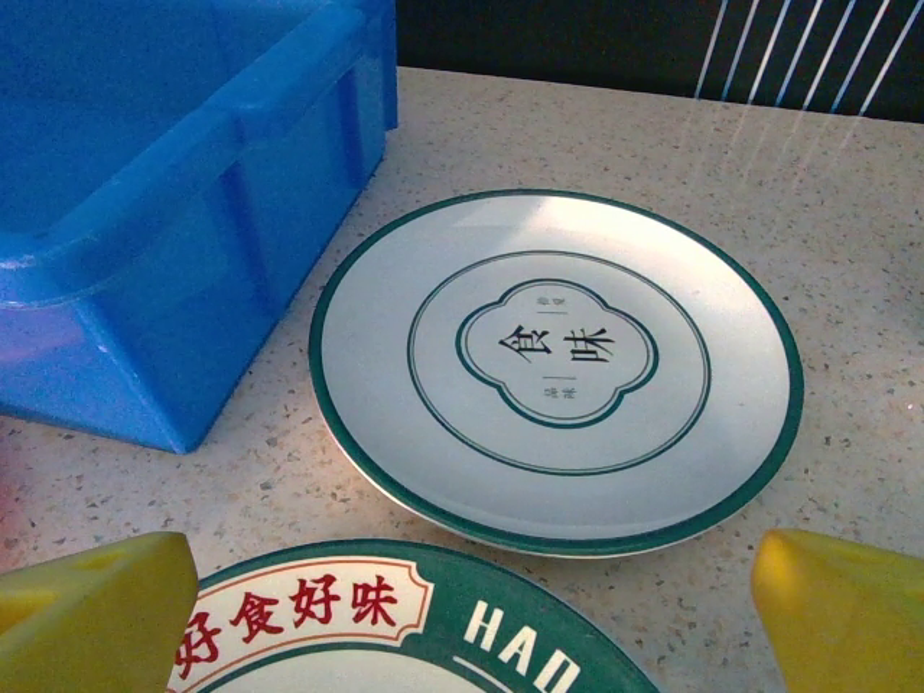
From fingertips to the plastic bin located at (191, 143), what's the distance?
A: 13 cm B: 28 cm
A
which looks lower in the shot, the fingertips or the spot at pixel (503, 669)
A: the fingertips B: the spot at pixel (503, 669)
B
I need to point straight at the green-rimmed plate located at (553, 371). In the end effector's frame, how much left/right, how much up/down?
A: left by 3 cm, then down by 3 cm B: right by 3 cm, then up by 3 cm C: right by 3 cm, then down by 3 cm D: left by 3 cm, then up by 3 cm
C
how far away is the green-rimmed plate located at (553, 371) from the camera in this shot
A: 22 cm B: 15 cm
A
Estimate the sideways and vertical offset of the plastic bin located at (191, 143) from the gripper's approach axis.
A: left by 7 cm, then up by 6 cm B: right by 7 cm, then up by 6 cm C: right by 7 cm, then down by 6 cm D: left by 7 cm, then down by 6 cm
A
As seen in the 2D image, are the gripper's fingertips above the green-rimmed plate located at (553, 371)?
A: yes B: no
B
